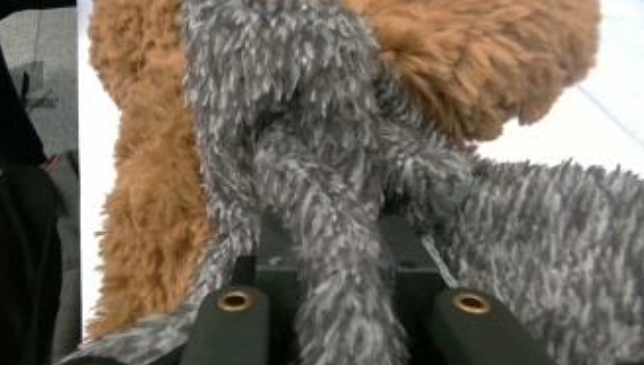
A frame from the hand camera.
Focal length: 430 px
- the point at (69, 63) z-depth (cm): 134.6
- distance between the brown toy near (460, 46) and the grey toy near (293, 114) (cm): 5.4
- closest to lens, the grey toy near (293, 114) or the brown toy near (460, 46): grey toy
